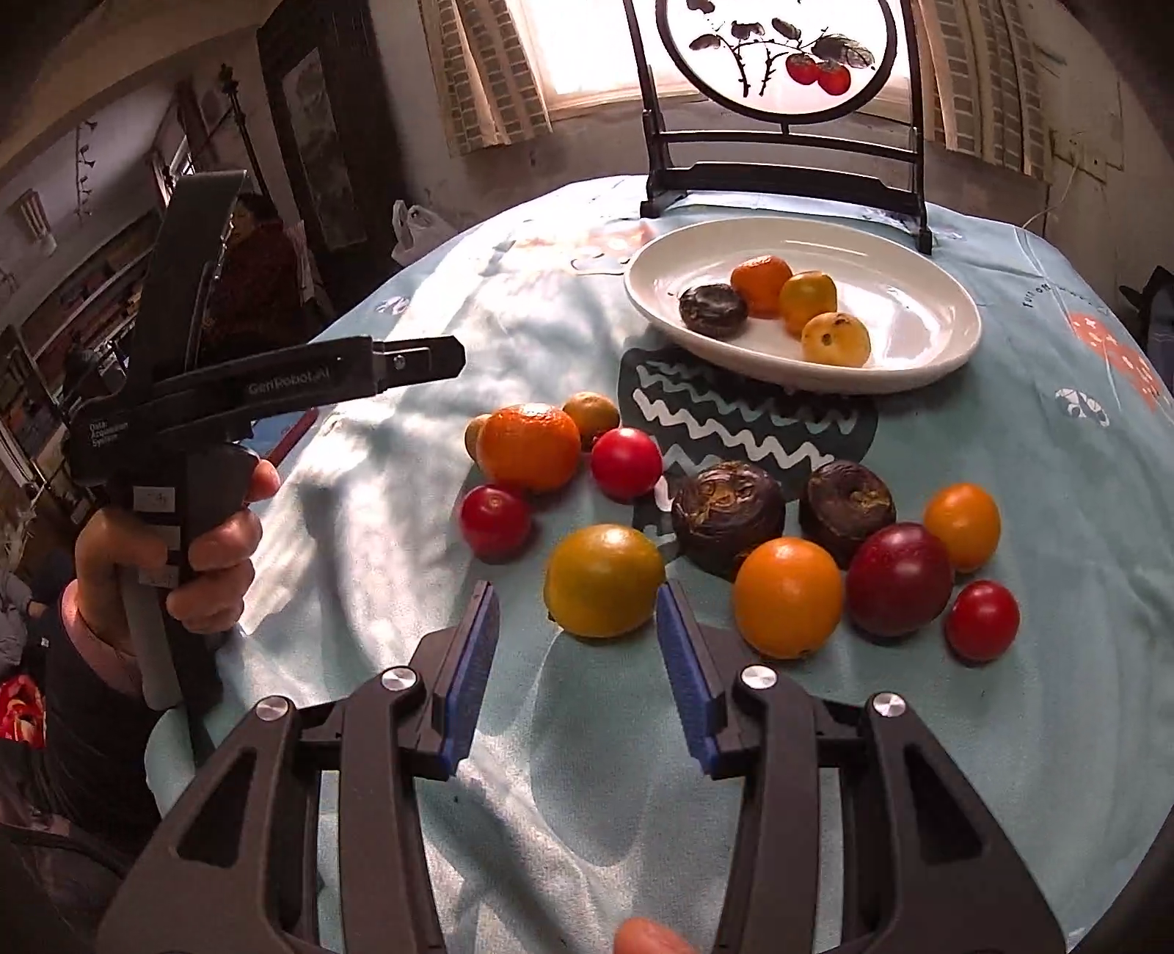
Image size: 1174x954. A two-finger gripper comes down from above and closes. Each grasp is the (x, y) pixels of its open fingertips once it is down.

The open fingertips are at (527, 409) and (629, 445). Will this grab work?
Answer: No

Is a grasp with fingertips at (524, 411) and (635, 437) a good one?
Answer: No

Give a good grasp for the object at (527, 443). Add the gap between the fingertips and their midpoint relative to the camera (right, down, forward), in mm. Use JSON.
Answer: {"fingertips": [[472, 468], [568, 514]], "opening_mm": 60, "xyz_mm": [-29, 5, 200]}

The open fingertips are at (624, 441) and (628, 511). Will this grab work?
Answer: Yes

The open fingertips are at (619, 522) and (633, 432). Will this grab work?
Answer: Yes

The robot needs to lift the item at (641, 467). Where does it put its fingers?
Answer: [[591, 522], [664, 433]]

